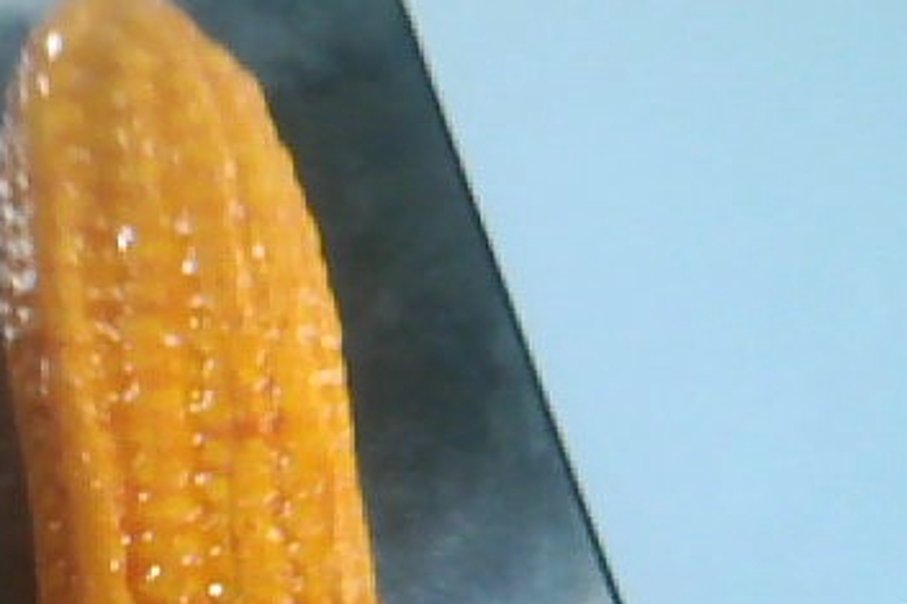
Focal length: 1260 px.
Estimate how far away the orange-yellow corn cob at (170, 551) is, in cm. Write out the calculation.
True size ≈ 3.8 cm
Edges: (39, 566), (366, 531)
Size in the image = √((366 − 39)² + (566 − 531)²) = 329 px
Distance from the camera = focal length × true size ÷ size in the image = 1260 × 3.8 ÷ 329 = 14.6 cm
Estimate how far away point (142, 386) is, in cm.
14.1
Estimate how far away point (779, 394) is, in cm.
26.8
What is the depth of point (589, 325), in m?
0.25
